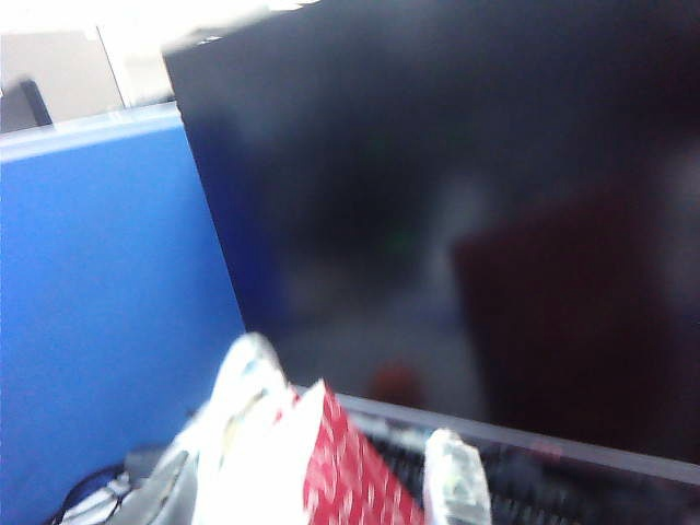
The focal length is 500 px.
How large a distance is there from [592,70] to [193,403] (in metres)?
0.717

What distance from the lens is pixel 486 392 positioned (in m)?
0.401

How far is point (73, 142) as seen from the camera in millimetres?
638

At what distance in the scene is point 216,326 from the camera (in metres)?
0.805

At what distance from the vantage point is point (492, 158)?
32.8cm

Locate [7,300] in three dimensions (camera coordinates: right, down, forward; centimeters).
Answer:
(-41.5, 4.7, 59.2)

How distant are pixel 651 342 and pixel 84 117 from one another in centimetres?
316.8

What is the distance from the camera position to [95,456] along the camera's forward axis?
0.680m

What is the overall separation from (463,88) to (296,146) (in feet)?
0.489

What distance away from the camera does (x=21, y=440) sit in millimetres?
612

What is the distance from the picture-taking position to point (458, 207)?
0.354 meters

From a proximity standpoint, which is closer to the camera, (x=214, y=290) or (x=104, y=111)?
(x=214, y=290)

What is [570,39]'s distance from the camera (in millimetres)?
280

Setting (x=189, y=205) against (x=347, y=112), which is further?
(x=189, y=205)

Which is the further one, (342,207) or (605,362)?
(342,207)

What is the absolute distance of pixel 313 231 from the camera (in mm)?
437

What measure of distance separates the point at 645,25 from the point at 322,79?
0.211 metres

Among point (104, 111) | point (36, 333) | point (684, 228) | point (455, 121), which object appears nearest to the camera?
point (684, 228)

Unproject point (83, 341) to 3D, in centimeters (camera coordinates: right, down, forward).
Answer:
(-35.9, 10.6, 65.8)

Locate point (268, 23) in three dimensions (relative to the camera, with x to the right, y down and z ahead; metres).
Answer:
(-0.067, -0.181, 0.381)

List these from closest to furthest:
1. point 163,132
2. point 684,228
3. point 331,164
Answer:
1. point 684,228
2. point 331,164
3. point 163,132

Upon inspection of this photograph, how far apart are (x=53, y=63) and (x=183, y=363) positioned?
2696 millimetres

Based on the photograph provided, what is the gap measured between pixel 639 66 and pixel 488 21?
0.289ft
